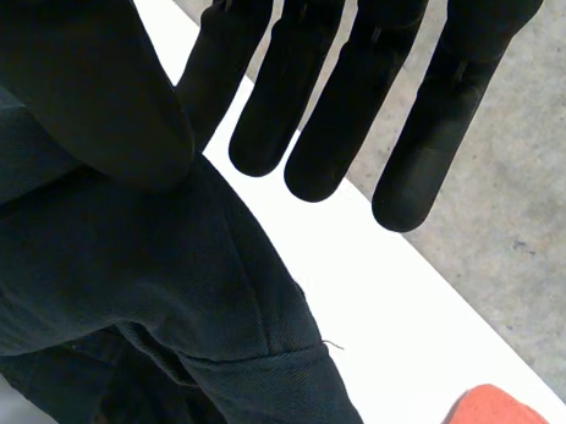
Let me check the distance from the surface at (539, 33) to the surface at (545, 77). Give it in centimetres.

Estimated: 5.1 centimetres.

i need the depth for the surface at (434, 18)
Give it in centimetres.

Its depth is about 62.3 centimetres.

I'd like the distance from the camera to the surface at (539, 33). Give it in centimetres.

Approximately 58.0 centimetres.

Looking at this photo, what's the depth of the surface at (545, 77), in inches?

It's roughly 23.1 inches from the lens.

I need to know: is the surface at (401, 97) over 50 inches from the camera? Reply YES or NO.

NO

